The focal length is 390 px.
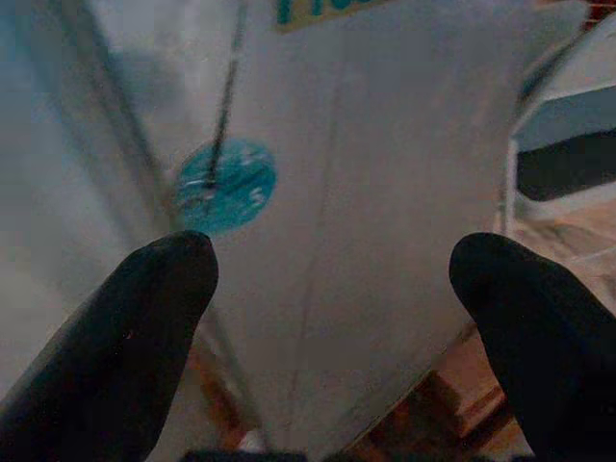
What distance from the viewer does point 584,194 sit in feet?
2.584

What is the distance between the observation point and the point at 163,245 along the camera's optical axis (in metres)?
0.085

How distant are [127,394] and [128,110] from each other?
162 millimetres

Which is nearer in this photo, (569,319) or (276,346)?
(569,319)

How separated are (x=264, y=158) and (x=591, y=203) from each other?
0.818 meters

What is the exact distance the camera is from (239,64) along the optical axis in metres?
0.209

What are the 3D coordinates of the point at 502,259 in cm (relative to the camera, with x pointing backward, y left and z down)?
(-8.7, -4.3, 0.6)

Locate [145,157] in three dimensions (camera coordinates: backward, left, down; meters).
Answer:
(-0.203, 0.085, -0.038)

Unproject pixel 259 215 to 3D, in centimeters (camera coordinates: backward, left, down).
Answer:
(-26.4, 3.4, -1.0)

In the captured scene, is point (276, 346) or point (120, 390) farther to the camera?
point (276, 346)

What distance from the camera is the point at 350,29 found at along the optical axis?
245 millimetres

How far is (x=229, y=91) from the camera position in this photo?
212 millimetres

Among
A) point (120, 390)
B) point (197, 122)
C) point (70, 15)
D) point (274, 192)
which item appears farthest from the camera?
point (274, 192)

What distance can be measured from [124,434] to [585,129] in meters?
1.022

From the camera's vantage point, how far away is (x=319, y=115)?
0.259 meters

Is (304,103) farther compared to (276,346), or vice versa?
(276,346)

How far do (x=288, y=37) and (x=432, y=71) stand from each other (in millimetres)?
154

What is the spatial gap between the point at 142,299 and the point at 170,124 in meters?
0.156

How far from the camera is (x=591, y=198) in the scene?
79.4 cm

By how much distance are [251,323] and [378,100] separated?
0.198 m

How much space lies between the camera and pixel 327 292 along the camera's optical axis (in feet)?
1.175

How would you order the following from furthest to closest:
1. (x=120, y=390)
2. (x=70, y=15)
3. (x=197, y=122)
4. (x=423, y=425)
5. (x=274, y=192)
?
(x=423, y=425)
(x=274, y=192)
(x=197, y=122)
(x=70, y=15)
(x=120, y=390)

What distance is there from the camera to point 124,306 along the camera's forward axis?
0.213 feet
